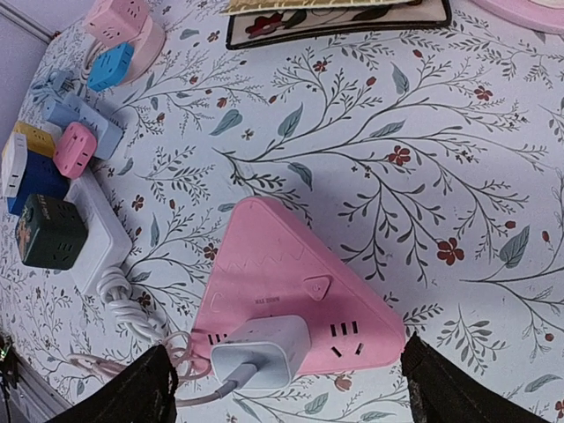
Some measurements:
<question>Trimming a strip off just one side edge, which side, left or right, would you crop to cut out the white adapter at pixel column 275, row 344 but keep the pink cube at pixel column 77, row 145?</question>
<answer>Right</answer>
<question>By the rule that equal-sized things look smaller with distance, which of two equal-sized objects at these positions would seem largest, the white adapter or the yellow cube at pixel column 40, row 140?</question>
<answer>The white adapter</answer>
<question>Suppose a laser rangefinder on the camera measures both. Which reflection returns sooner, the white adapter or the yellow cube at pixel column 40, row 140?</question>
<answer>The white adapter</answer>
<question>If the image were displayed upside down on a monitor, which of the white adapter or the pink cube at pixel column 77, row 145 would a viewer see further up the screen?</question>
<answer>The white adapter</answer>
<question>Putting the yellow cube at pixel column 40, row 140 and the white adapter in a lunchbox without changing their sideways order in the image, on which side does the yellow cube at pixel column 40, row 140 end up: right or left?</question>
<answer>Left</answer>
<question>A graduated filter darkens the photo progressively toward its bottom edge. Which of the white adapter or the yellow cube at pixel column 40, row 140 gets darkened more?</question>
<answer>The white adapter</answer>
